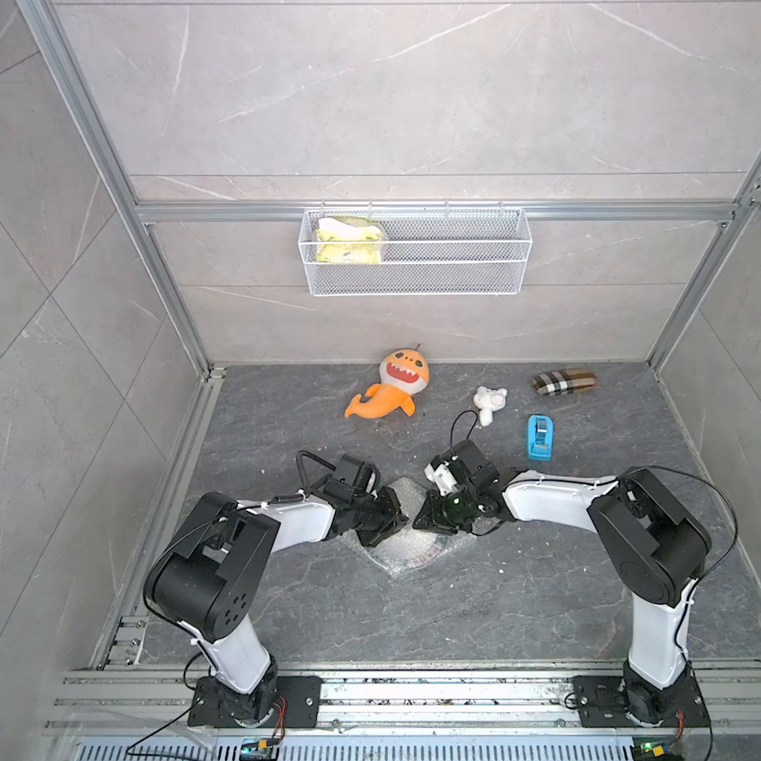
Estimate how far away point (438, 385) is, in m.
1.186
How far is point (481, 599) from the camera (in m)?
0.856
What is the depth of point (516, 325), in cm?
118.0
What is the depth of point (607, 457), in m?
1.050
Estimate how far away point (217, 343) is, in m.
1.219
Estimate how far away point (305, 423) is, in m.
1.112
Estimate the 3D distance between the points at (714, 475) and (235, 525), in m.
1.042
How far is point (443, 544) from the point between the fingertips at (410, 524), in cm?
7.4
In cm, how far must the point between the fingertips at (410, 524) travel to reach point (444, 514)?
11.0
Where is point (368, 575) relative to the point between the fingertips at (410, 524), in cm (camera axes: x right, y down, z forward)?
-7.9, 8.4, -4.1
